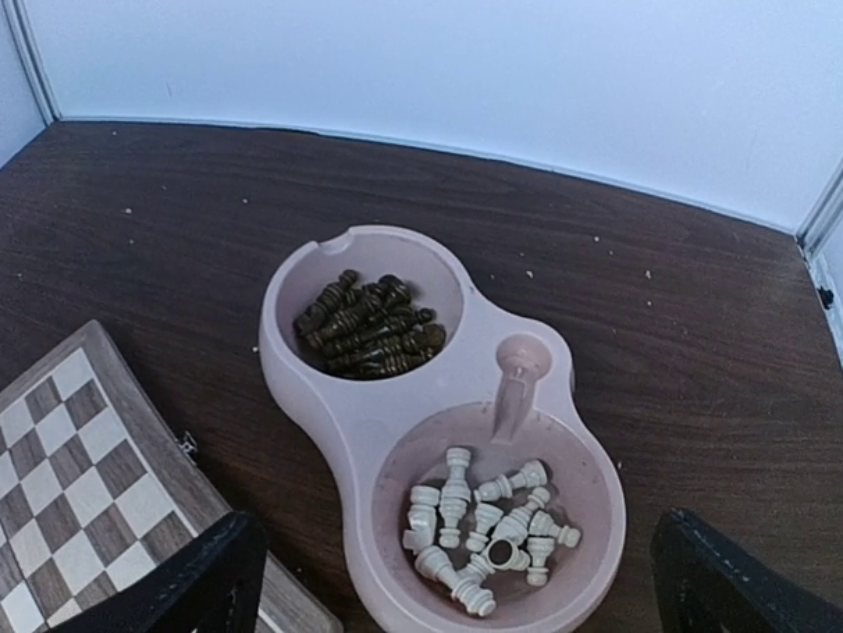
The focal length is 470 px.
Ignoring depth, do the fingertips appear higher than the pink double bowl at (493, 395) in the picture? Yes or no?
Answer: No.
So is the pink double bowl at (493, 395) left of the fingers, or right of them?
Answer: To bring the tool in line with the pink double bowl at (493, 395), nudge it right.
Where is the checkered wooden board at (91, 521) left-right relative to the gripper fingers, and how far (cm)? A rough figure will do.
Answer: The arm's lateral step to align the jaws with the checkered wooden board at (91, 521) is 22 centimetres left.
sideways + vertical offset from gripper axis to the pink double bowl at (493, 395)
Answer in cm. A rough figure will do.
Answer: The in-plane displacement from the gripper axis to the pink double bowl at (493, 395) amounts to 2 centimetres right and 7 centimetres down.
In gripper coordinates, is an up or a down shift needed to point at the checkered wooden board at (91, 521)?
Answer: To aim directly at the checkered wooden board at (91, 521), the end effector must shift, in its own frame, down.
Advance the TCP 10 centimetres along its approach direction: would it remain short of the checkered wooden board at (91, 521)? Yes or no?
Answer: no
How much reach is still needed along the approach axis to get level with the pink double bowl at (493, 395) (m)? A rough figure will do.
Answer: In the gripper's forward direction, the gap from the tips to the pink double bowl at (493, 395) measures 0.15 metres.
